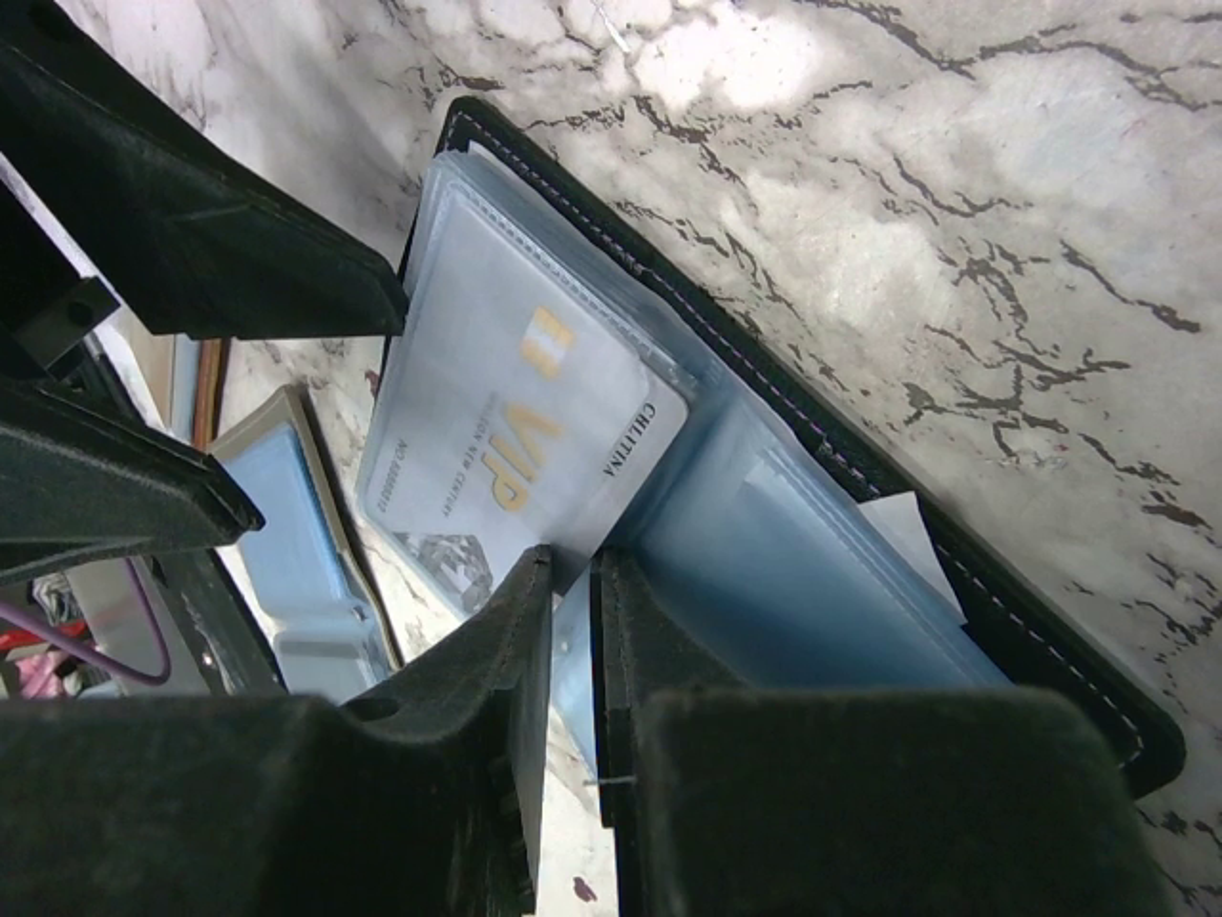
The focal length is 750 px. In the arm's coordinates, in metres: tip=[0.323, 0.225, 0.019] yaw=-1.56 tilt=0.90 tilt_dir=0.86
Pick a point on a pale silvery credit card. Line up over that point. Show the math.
Pale silvery credit card: pixel (524, 425)
Where the gripper would land: (587, 561)
Gap right in the image ≈ -0.005 m
Gap up in the image ≈ 0.030 m
Image right, in the arm's axes = (cos(yaw), sin(yaw)) = (cos(-1.56), sin(-1.56)) = (0.011, -1.000)
Image up, in the arm's axes = (-sin(yaw), cos(yaw)) = (1.000, 0.011)
Move = gap right × image right + gap up × image up = -0.005 × (0.011, -1.000) + 0.030 × (1.000, 0.011) = (0.030, 0.005) m
New position = tip + move = (0.323, 0.225) + (0.030, 0.005) = (0.353, 0.230) m
Distance to move = √(0.030² + 0.005²) = 0.030 m
Lined up before moving (within 0.02 m)? 0.030 ≥ 0.02, so no
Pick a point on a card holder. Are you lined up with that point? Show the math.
Card holder: pixel (1028, 644)
Where the gripper would land: (587, 561)
Gap right in the image ≈ 0.079 m
Gap up in the image ≈ 0.012 m (measured in the arm's xy plane; from this camera angle, the point appears below the landing spot)
Image right, in the arm's axes = (cos(yaw), sin(yaw)) = (cos(-1.56), sin(-1.56)) = (0.011, -1.000)
Image up, in the arm's axes = (-sin(yaw), cos(yaw)) = (1.000, 0.011)
Move = gap right × image right + gap up × image up = 0.079 × (0.011, -1.000) + 0.012 × (1.000, 0.011) = (0.013, -0.079) m
New position = tip + move = (0.323, 0.225) + (0.013, -0.079) = (0.336, 0.146) m
Distance to move = √(0.013² + (-0.079)²) = 0.080 m
Lined up (within 0.02 m)? 0.080 ≥ 0.02, so no
